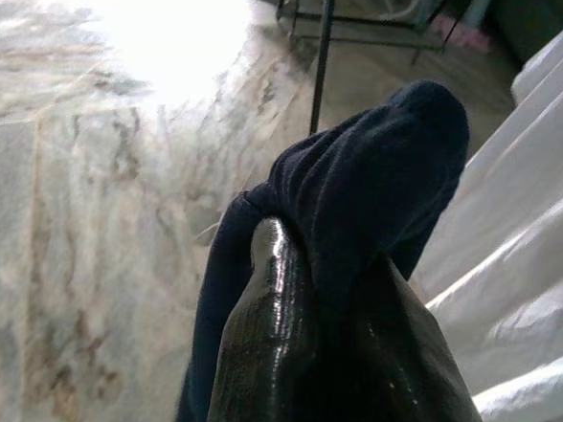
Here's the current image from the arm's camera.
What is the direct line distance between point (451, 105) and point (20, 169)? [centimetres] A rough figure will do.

102 centimetres

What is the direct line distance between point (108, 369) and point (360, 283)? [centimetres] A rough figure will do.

73 centimetres

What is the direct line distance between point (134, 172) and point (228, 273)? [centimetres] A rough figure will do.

86 centimetres

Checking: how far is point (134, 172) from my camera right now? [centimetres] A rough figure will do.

90 centimetres

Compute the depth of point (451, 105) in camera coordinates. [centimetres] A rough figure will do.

7 centimetres

